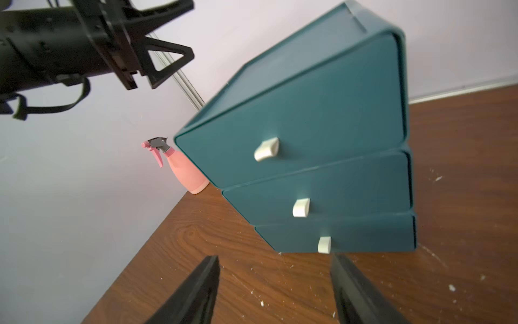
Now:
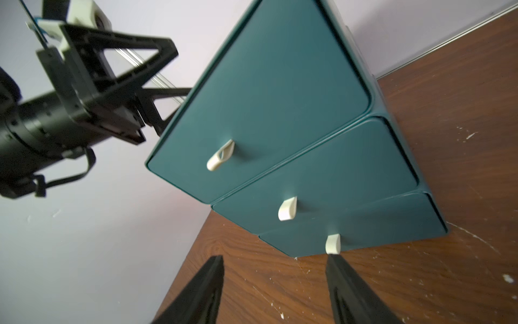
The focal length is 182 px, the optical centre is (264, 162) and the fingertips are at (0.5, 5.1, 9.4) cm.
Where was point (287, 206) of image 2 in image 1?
[302, 205]
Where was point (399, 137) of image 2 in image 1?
[412, 171]
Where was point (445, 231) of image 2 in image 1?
[414, 248]
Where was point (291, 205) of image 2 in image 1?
[305, 205]
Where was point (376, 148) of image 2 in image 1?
[391, 176]
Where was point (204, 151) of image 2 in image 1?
[247, 141]
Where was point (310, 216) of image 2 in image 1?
[314, 217]
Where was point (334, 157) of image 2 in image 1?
[355, 175]
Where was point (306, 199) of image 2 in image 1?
[317, 202]
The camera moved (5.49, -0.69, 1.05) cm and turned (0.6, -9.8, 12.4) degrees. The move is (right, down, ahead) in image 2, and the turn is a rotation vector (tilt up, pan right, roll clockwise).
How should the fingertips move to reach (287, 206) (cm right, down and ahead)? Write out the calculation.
Same point in image 1: (302, 205)
Lens distortion: small
With the camera's turn undone = (302, 205) rotated by (-0.6, 9.8, -12.4) degrees = (345, 196)
Shift in x = 345 - 287 = 58 px
Pixels from centre = 345 - 264 = 81 px
Depth = (focal length * move right - pixels from centre * move ahead) / shift = (182 * 5.49 - 81 * 1.05) / 58 = (999.18 - 85.05) / 58 = 914.13 / 58 = 15.8 cm
Right of the camera ~ 2.0 cm
Down from the camera ~ 3.5 cm
Offset = (right, down, depth) - fingertips = (2.0, 3.5, 15.8) - (0.5, 5.1, 9.4) = (1.5, -1.6, 6.4) cm
Would closing now pinch that exact spot? no
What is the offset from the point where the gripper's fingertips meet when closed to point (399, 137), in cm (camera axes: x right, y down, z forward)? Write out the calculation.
Same point in image 1: (412, 171)
Lens distortion: small
With the camera's turn undone = (412, 171) rotated by (-0.6, 9.8, -12.4) degrees = (471, 133)
Shift in x = 471 - 399 = 72 px
Pixels from centre = 471 - 264 = 207 px
Depth = (focal length * move right - pixels from centre * move ahead) / shift = (182 * 5.49 - 207 * 1.05) / 72 = (999.18 - 217.35) / 72 = 781.83 / 72 = 10.9 cm
Right of the camera = (x - centre x) * depth / focal length = (399 - 264) * 10.9 / 182 = 8.1 cm
Down from the camera = (y - centre y) * depth / focal length = (137 - 162) * 10.9 / 182 = -1.5 cm
Offset = (right, down, depth) - fingertips = (8.1, -1.5, 10.9) - (0.5, 5.1, 9.4) = (7.6, -6.6, 1.5) cm
Would closing now pinch that exact spot? no
